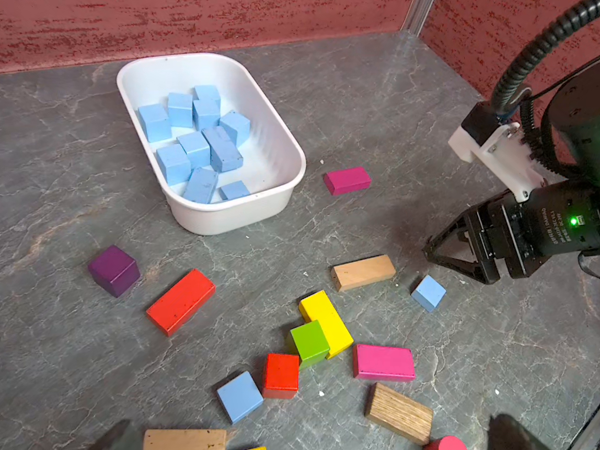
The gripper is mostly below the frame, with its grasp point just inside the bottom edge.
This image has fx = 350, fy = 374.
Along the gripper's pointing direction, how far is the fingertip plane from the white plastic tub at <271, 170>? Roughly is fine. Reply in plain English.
For the fingertips to be even with the white plastic tub at <271, 170>, the arm must advance 40 centimeters.

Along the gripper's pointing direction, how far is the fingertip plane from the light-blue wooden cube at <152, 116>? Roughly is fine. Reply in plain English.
For the fingertips to be even with the light-blue wooden cube at <152, 116>, the arm must advance 40 centimeters.

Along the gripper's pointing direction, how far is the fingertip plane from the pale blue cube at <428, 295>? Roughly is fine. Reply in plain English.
For the fingertips to be even with the pale blue cube at <428, 295>, the arm must advance 28 centimeters.

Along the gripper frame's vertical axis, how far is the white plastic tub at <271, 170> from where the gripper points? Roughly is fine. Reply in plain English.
The up/down offset of the white plastic tub at <271, 170> from the tool axis, in the gripper's frame, is 6 centimeters down.

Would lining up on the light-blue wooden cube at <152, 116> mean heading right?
No

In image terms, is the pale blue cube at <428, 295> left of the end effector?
No

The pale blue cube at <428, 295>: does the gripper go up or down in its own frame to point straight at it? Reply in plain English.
For pointing at the pale blue cube at <428, 295>, the required vertical shift in the gripper's frame is down.

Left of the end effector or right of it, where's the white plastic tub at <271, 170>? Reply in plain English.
Relative to the end effector, the white plastic tub at <271, 170> falls on the left.

